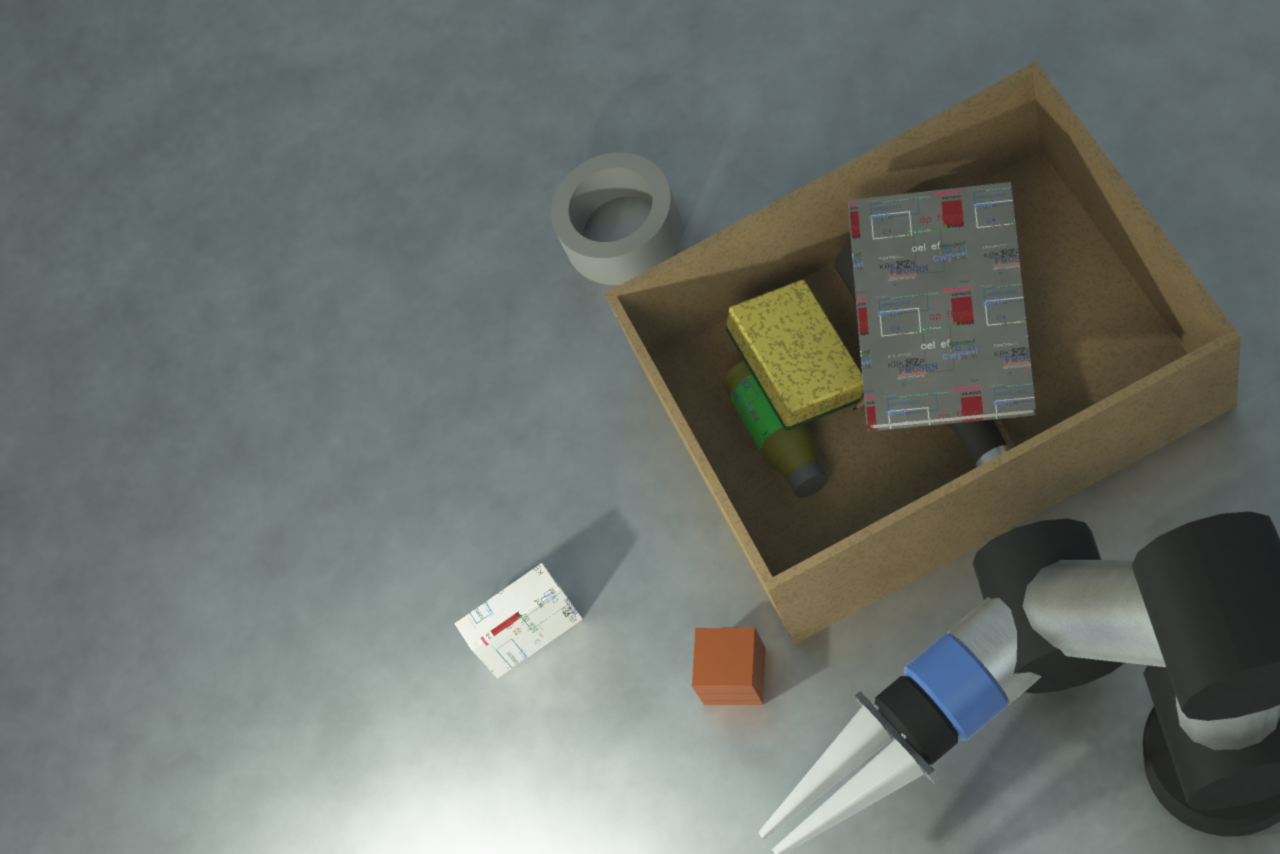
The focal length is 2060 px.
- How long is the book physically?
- 0.19 m
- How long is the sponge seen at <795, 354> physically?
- 0.12 m
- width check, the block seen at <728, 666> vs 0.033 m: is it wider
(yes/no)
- Yes
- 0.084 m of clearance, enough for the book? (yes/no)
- No
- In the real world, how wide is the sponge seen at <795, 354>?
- 0.08 m
